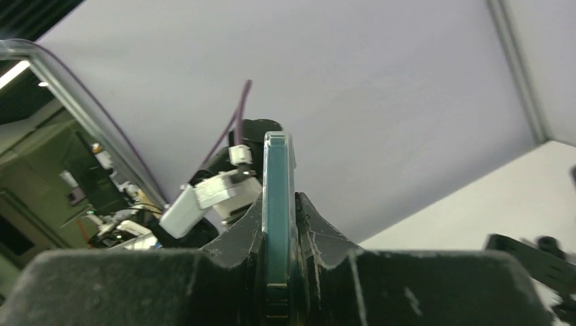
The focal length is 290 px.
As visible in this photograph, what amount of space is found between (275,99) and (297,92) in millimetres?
61

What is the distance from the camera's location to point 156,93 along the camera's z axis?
770 millimetres

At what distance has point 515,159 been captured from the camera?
0.786 meters

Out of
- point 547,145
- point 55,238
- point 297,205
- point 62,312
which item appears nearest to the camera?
point 62,312

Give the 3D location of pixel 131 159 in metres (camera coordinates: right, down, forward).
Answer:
(-0.436, -0.011, 0.821)

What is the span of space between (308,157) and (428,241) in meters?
0.380

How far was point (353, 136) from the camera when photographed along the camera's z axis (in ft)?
2.686

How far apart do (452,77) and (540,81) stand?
0.656 ft

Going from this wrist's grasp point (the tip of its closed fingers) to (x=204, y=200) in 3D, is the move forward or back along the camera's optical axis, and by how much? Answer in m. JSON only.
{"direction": "forward", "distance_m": 0.155}

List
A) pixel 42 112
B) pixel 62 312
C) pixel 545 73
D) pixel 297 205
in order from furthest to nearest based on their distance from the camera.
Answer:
pixel 42 112 > pixel 545 73 > pixel 297 205 > pixel 62 312

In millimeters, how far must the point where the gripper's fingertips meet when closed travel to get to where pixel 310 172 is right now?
709

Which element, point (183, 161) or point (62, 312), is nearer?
point (62, 312)

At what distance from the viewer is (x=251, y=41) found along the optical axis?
72.8 cm

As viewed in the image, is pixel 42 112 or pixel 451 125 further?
pixel 42 112

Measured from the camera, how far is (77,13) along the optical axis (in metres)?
0.702

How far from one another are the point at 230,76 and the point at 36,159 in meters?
5.008

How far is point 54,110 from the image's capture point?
159.96 inches

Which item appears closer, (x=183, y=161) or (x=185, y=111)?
(x=185, y=111)

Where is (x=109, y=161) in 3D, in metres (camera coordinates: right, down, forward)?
(-0.496, -0.008, 0.815)

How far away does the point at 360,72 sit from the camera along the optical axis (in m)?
0.757

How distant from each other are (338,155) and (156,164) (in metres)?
0.522

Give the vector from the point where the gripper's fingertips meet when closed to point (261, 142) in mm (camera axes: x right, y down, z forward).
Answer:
(-28, -42, 206)

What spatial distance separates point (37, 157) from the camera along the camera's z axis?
4277mm

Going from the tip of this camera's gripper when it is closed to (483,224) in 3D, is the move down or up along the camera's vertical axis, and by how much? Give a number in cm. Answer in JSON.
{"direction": "down", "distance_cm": 12.4}

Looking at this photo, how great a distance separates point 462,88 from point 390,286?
89.7 centimetres

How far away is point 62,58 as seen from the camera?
73.8 cm

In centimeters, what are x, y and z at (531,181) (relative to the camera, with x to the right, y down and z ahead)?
(59.0, 4.3, 70.0)
